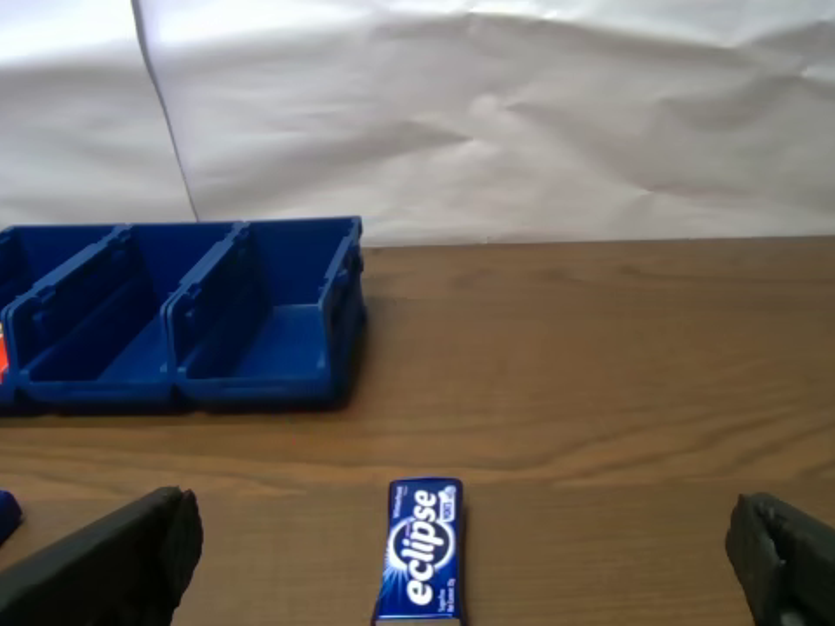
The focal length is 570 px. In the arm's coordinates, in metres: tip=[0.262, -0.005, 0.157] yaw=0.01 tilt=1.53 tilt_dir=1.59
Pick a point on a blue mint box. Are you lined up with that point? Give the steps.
Blue mint box: at (421, 585)
Where the gripper would land if lowered vertically: below the picture
Offset right in the picture ~ -0.027 m
Offset up in the picture ~ 0.082 m
Picture right, in the arm's axes = (cos(yaw), sin(yaw)) = (cos(0.01), sin(0.01)) = (1.000, 0.010)
Picture up, in the arm's axes = (-sin(yaw), cos(yaw)) = (-0.010, 1.000)
Move = offset right * picture right + offset up * picture up = -0.027 * (1.000, 0.010) + 0.082 * (-0.010, 1.000) = (-0.028, 0.082) m
Target = tip + move = (0.262, -0.005) + (-0.028, 0.082) = (0.234, 0.077) m
Length of the move = sqrt((-0.028)**2 + 0.082**2) = 0.087 m
Lined up (within 0.02 m)? 0.087 >= 0.02, so no
